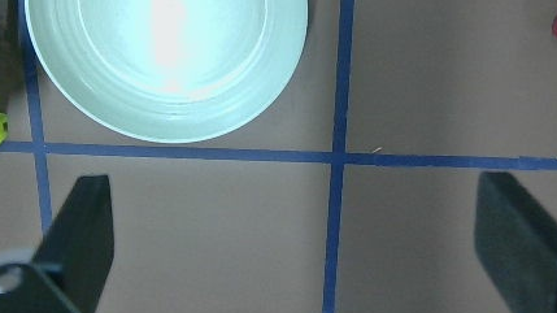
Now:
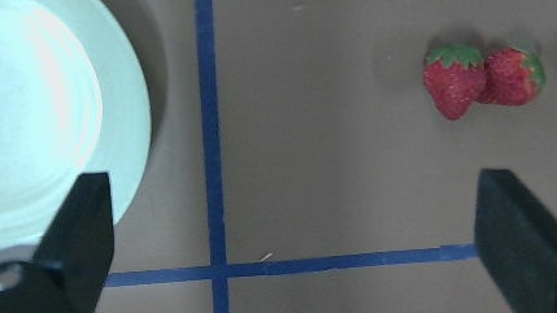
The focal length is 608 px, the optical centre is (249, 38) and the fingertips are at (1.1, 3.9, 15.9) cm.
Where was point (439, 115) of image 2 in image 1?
[527, 42]
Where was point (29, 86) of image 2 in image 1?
out of view
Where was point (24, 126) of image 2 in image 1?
[210, 23]
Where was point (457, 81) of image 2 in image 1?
[544, 15]
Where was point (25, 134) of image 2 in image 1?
[211, 29]
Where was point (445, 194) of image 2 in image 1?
[526, 112]
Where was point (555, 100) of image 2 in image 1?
out of view
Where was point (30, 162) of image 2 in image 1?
[212, 51]
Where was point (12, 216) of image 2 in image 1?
[199, 91]
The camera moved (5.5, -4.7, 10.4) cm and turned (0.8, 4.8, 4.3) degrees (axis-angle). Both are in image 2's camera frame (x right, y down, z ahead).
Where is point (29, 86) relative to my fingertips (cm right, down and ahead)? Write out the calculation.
In image 1: out of view, so can't triangulate
Depth ~ 32.5 cm
Right of the camera = (x - centre x) * depth / focal length = (29 - 249) * 32.5 / 608 = -11.8 cm
Down from the camera = (y - centre y) * depth / focal length = (86 - 38) * 32.5 / 608 = 2.6 cm
Offset = (right, down, depth) - fingertips = (-11.8, 2.6, 32.5) - (1.1, 3.9, 15.9) = (-12.9, -1.3, 16.6) cm
Between the fingers? no
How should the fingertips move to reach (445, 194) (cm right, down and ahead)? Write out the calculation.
In image 1: (526, 112)
Lens distortion: small
Corrected for the turn = (526, 112) rotated by (-0.8, -4.8, -4.3) degrees = (472, 100)
Parallax in y = 100 - 194 = -94 px
Pixels from centre = 100 - 38 = 62 px
Depth = (focal length * move down - pixels from centre * move ahead) / parallax = (608 * (-4.7) - 62 * 10.4) / (-94) = (-2857.6 - 644.8) / (-94) = -3502.4 / (-94) = 37.3 cm
Right of the camera = (x - centre x) * depth / focal length = (445 - 249) * 37.3 / 608 = 12.0 cm
Down from the camera = (y - centre y) * depth / focal length = (194 - 38) * 37.3 / 608 = 9.6 cm
Offset = (right, down, depth) - fingertips = (12.0, 9.6, 37.3) - (1.1, 3.9, 15.9) = (10.9, 5.7, 21.4) cm
Between the fingers? no
